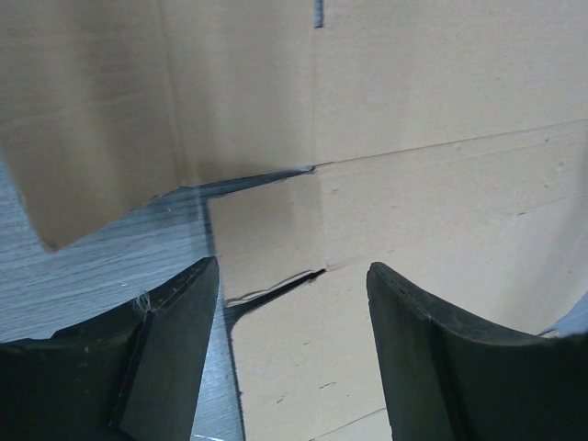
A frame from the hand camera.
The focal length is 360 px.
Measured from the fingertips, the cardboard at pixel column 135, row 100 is 0.083 m away.
